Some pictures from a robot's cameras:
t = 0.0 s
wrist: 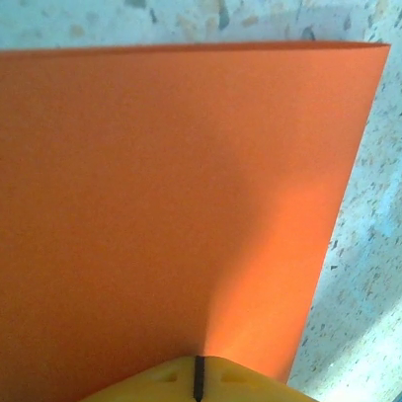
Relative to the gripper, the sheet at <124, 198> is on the left.
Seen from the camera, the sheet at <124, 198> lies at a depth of 5.8 centimetres.
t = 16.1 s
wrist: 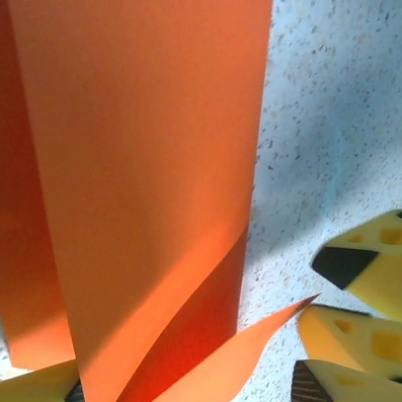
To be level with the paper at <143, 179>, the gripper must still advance 3.4 centimetres.
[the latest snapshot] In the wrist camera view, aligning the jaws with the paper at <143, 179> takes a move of 1.6 centimetres left and 3.9 centimetres up.
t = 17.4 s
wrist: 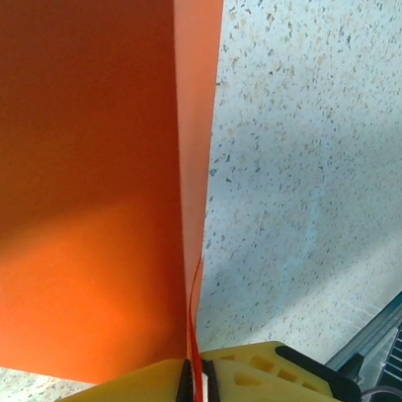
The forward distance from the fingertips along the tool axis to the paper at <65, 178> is 3.3 centimetres.
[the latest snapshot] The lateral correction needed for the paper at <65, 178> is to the left.
